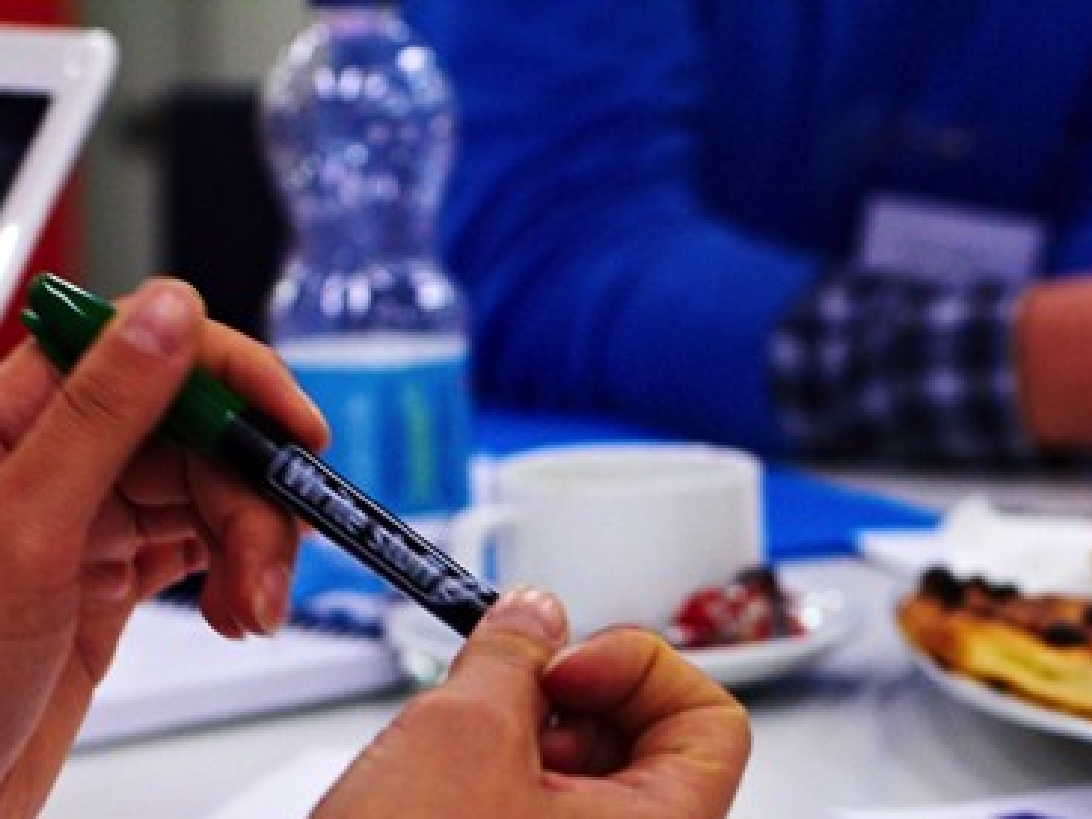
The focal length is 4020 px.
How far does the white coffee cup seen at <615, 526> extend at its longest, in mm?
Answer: Maybe 104 mm.
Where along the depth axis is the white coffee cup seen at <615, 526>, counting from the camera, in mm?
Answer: Maybe 1349 mm.
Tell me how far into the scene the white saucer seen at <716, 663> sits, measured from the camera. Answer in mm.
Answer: Close to 1306 mm.
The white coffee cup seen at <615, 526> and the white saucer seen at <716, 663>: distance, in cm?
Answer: Close to 7.2 cm.
